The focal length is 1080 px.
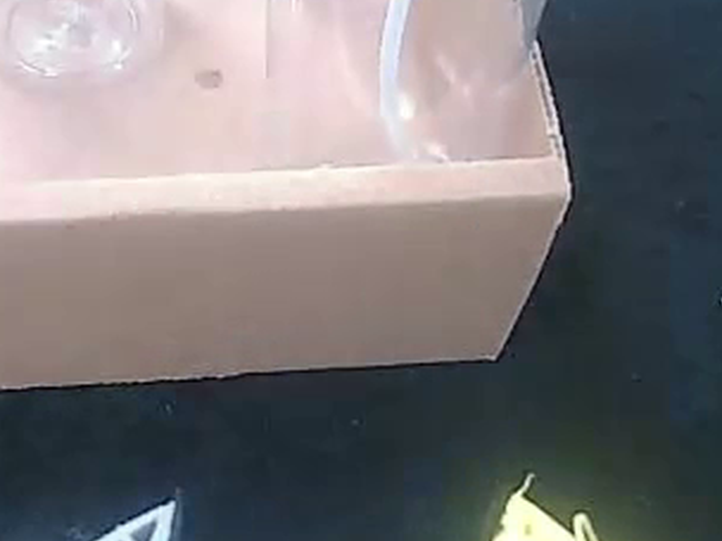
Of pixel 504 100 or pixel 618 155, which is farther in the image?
pixel 618 155

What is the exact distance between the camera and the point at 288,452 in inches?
7.52

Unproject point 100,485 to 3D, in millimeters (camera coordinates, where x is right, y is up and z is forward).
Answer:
(-45, -37, 184)

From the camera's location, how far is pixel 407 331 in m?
0.194

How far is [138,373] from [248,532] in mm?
37

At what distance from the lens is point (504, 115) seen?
0.596ft

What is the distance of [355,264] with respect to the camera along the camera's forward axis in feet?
0.574

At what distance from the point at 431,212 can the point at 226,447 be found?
0.059 meters

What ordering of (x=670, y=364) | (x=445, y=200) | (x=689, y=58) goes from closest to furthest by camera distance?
(x=445, y=200), (x=670, y=364), (x=689, y=58)

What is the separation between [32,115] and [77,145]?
0.043ft

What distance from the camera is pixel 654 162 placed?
0.778ft

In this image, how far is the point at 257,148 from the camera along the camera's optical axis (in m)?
0.230

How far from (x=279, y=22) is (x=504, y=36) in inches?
3.00

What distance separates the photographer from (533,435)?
0.647 ft

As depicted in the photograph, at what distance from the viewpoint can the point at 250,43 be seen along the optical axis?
0.810ft

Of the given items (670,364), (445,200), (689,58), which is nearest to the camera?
(445,200)

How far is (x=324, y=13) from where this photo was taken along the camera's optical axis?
0.244 meters

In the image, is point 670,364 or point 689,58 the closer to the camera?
point 670,364

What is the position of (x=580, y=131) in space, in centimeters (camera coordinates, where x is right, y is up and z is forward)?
(4.7, 3.0, 24.0)

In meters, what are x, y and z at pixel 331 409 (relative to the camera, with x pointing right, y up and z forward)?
(-0.005, -0.025, 0.197)

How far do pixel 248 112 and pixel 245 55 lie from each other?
0.055 feet
